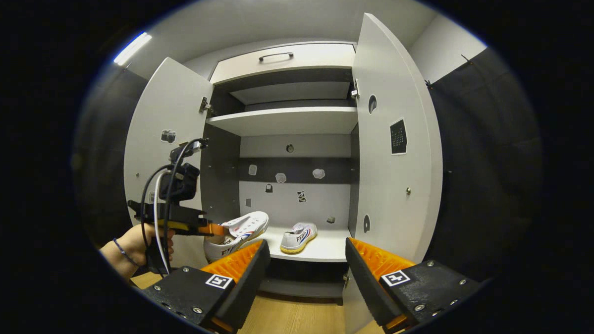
**Taking depth into account, what's the distance between the back wall at (294, 199) and the shoe cabinet at (284, 61)?**
65 cm

**Taking depth into account, what's the distance between point (280, 275) and point (388, 100)?**
75 cm

**Taking depth into account, what's the distance between point (199, 167) and point (247, 115)?**
25 cm

**Taking depth into account, what's the distance between point (212, 200) and point (376, 123)?**
59 cm

